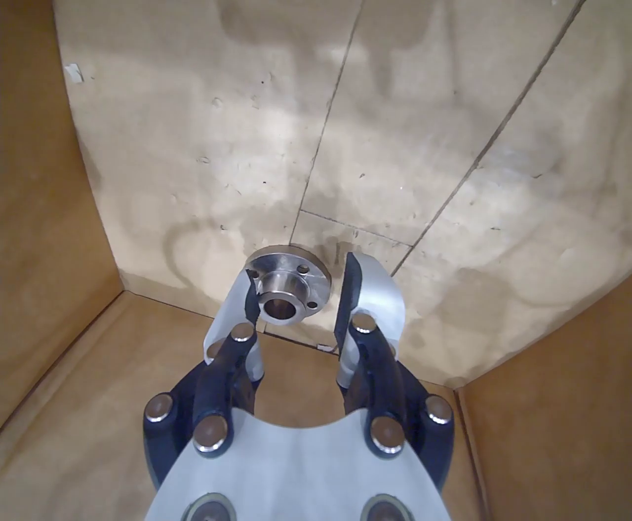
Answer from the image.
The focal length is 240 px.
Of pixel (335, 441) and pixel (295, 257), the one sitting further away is pixel (295, 257).
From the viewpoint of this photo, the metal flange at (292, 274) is 14 cm away.
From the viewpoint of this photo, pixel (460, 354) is 17 cm away.
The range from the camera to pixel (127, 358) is 15 cm.
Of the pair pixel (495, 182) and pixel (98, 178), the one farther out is pixel (98, 178).
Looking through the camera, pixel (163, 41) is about 8 cm away.
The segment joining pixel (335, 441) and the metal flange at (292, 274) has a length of 9 cm.
